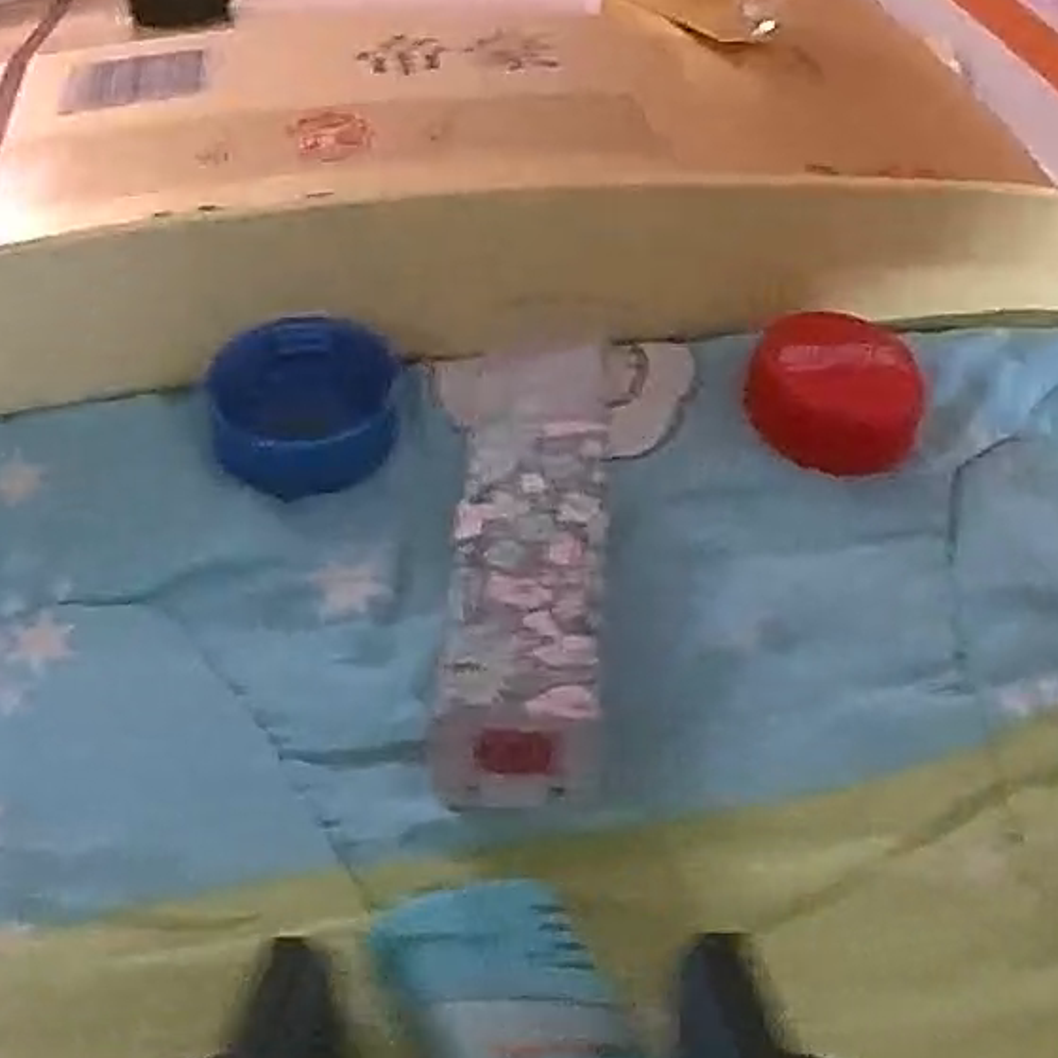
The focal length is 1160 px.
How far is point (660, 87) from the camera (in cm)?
25.2
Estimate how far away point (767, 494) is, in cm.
17.5
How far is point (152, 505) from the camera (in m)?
0.17
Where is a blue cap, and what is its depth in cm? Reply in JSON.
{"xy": [295, 392], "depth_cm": 17.4}
